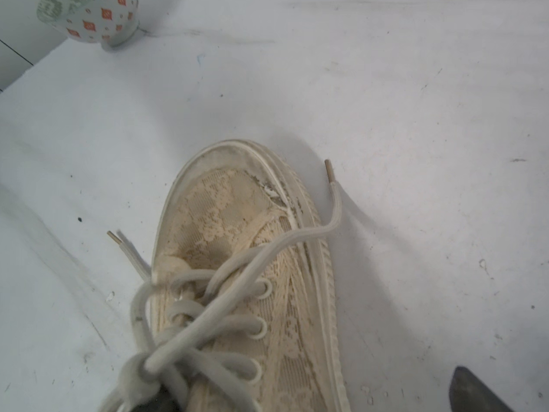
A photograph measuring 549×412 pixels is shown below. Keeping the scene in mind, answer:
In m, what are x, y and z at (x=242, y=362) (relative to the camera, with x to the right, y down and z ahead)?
(-0.010, 0.047, 0.095)

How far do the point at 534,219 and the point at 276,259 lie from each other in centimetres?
13.3

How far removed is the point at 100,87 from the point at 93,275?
22.2cm

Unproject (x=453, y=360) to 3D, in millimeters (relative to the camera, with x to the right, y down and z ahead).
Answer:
(85, 68, 124)

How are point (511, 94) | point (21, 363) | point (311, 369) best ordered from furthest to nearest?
point (21, 363), point (511, 94), point (311, 369)

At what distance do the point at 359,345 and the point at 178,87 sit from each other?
0.900ft

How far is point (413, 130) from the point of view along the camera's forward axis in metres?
0.18

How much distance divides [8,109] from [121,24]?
0.20 meters

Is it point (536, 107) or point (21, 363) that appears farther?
point (21, 363)

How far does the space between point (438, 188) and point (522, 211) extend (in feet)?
0.14

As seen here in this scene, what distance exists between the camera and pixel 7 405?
0.23 m

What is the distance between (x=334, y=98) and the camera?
0.22 m

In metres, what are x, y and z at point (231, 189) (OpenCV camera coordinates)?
(-0.022, -0.008, 0.166)

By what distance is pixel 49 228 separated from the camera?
0.29m

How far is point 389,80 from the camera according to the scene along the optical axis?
205 millimetres

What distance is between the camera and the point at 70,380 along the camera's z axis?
213 millimetres

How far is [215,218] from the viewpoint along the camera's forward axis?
0.548 ft

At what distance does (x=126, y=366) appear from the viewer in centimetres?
8.3

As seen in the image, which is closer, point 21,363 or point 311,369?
point 311,369

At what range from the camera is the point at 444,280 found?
138 mm

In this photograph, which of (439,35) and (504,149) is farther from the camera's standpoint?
(439,35)

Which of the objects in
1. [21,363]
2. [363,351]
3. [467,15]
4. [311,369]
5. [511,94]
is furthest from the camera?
[21,363]

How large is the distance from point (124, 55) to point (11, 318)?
0.909ft
